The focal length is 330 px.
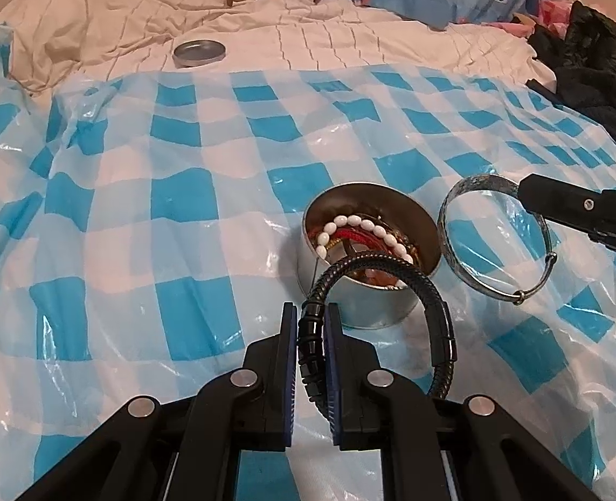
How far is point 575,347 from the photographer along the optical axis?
0.195 meters

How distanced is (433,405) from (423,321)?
0.168 m

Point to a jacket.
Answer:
[603, 61]

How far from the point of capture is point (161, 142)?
290mm

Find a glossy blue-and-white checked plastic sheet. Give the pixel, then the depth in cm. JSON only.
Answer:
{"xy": [179, 201], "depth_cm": 25.4}

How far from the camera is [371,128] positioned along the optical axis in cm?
35.2

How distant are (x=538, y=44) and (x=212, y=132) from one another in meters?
1.120

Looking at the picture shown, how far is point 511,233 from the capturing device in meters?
0.278

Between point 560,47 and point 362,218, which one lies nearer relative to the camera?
point 362,218

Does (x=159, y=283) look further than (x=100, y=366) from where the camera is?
Yes

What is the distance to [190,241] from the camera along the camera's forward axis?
234 mm

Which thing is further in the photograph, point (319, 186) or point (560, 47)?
point (560, 47)

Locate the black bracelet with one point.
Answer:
(440,337)

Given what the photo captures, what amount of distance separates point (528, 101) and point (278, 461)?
0.811 m

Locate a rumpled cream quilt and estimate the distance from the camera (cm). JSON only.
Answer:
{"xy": [319, 35], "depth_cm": 60.8}

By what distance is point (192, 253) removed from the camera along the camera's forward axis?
0.228 m

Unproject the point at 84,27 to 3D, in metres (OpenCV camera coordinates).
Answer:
(-0.472, -0.458, 0.460)

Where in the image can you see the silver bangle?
(491, 237)

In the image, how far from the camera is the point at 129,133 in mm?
290

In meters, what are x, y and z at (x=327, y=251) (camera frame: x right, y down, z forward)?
(0.013, 0.001, 0.231)

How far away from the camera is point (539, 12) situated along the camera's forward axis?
85.0 cm

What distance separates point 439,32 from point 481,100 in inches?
16.32
